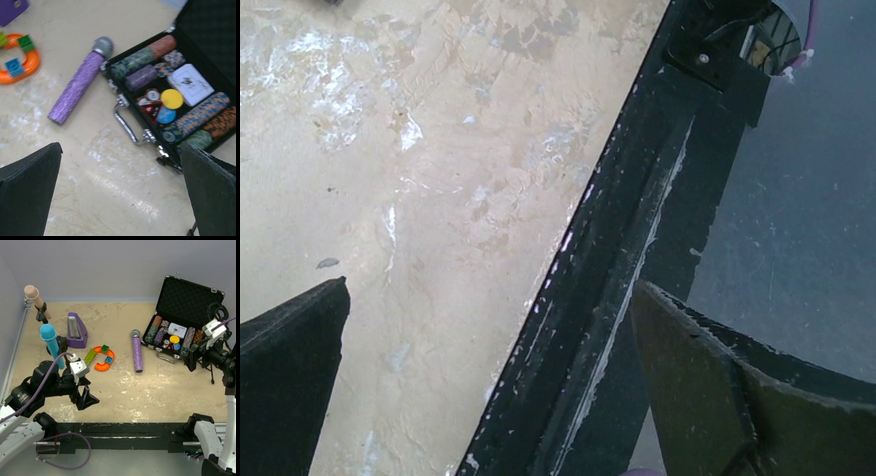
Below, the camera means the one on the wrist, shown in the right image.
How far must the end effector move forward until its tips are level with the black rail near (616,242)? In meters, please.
0.157 m
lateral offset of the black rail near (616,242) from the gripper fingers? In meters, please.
0.089 m to the right
